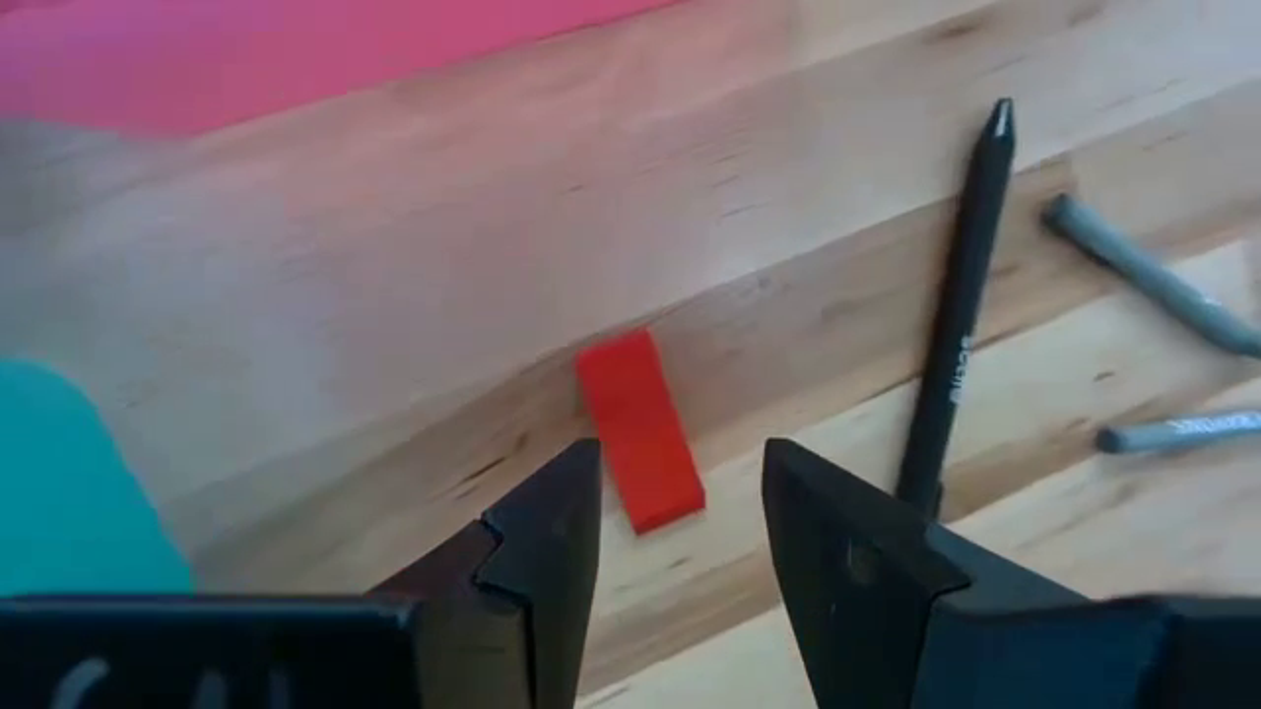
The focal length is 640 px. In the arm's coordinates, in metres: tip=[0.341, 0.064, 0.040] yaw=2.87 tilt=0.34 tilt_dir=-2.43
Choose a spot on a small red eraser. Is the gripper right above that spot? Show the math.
Small red eraser: at (619, 365)
Going straight down, the gripper lands at: (635, 421)
Error right in the image ~ -0.004 m
Error up in the image ~ 0.014 m
Image right, in the arm's axes = (cos(yaw), sin(yaw)) = (cos(2.87), sin(2.87)) = (-0.963, 0.268)
Image up, in the arm's axes = (-sin(yaw), cos(yaw)) = (-0.268, -0.963)
Move = error right * image right + error up * image up = -0.004 * (-0.963, 0.268) + 0.014 * (-0.268, -0.963) = (0.000, -0.015) m
Goal = tip + move = (0.341, 0.064) + (0.000, -0.015) = (0.341, 0.049) m
Distance to move = sqrt(0.000**2 + (-0.015)**2) = 0.015 m
Lined up (within 0.02 m)? 0.015 < 0.02, so yes
